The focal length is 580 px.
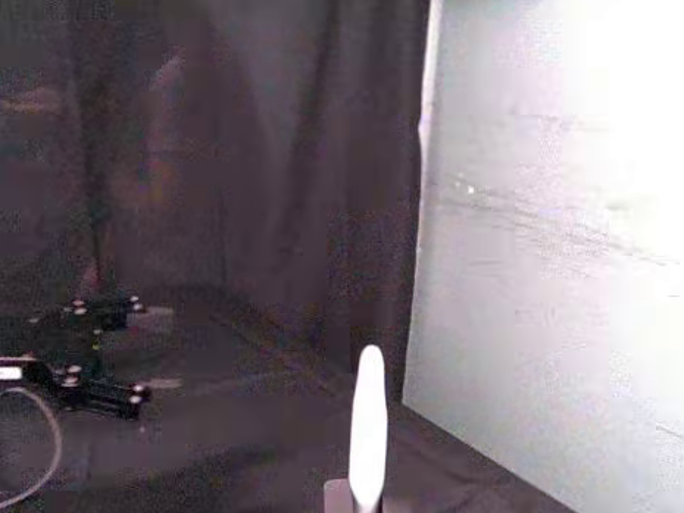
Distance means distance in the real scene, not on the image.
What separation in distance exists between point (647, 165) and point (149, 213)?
0.677 m

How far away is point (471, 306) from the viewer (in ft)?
2.975

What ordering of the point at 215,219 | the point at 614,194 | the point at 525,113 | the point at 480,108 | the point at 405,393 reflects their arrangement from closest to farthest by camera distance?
the point at 614,194, the point at 525,113, the point at 480,108, the point at 215,219, the point at 405,393

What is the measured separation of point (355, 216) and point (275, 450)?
523 millimetres

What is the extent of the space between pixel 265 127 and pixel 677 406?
66.8 centimetres

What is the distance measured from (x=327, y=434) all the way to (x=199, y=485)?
131 mm

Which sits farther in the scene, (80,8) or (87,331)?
(80,8)

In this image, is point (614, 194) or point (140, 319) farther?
point (614, 194)

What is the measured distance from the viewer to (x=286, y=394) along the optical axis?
0.590 m

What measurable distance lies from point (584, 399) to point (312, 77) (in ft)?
1.976

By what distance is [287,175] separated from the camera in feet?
3.022

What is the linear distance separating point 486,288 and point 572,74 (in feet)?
1.046

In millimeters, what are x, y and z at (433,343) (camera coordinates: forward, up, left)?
(981, -148, -154)

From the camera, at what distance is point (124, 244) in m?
0.872

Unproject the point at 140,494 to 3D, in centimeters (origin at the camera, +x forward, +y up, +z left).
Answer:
(42.0, -17.8, 15.1)

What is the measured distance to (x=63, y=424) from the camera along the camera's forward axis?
501 mm

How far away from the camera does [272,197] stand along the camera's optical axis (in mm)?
926

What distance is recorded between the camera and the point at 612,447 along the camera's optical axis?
74.5cm

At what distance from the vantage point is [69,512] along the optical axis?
15.52 inches

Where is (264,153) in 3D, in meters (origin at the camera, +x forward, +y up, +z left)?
(0.904, 0.159, 0.121)

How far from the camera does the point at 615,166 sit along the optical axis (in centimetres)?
71.2

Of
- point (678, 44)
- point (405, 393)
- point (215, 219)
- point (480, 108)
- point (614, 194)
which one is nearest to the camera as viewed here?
point (678, 44)

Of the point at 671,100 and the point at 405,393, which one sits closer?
the point at 671,100
